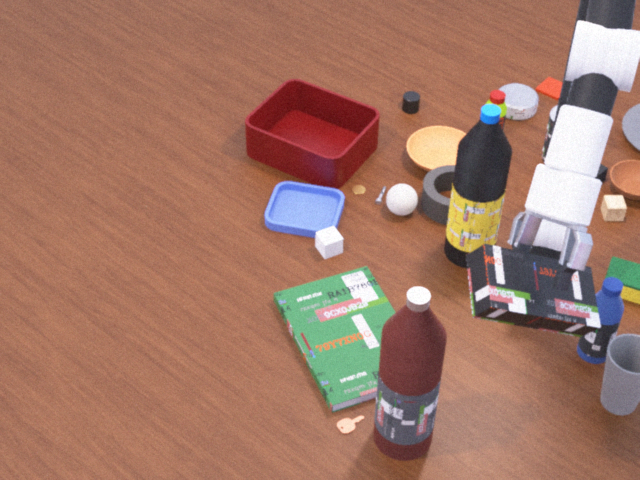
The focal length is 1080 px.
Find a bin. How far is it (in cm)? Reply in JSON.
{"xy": [314, 130], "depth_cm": 212.8}
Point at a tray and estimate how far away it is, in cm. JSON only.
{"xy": [303, 208], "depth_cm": 196.5}
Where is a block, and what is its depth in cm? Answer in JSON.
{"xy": [329, 242], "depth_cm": 185.6}
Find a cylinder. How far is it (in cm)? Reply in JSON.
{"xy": [411, 102], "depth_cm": 215.3}
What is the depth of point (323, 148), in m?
2.089
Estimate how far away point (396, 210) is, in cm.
193.1
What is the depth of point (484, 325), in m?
1.772
